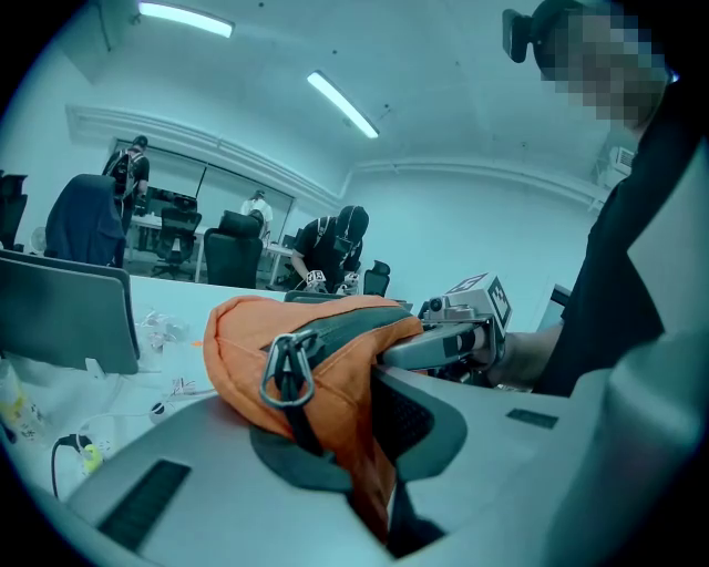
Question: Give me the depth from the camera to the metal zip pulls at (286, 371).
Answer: 7 centimeters

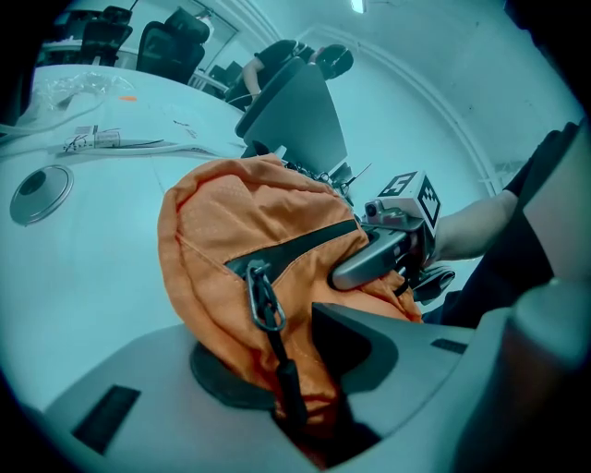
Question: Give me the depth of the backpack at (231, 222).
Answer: 9 centimeters

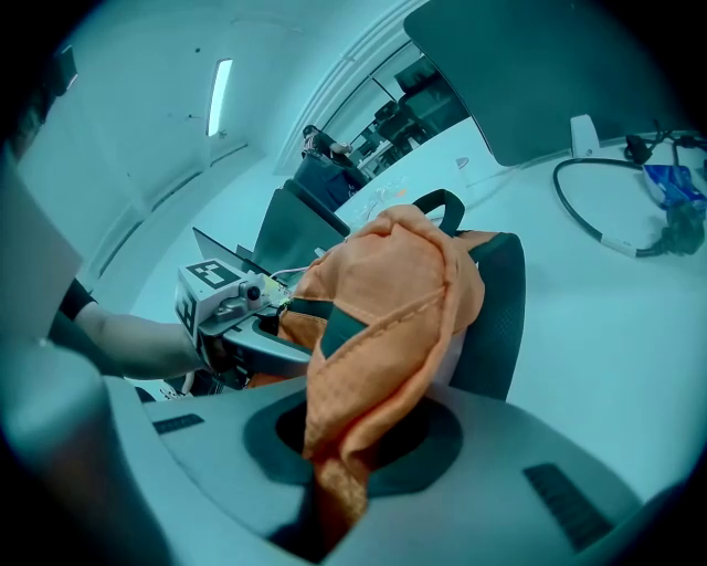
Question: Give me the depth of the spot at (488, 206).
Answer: 18 centimeters

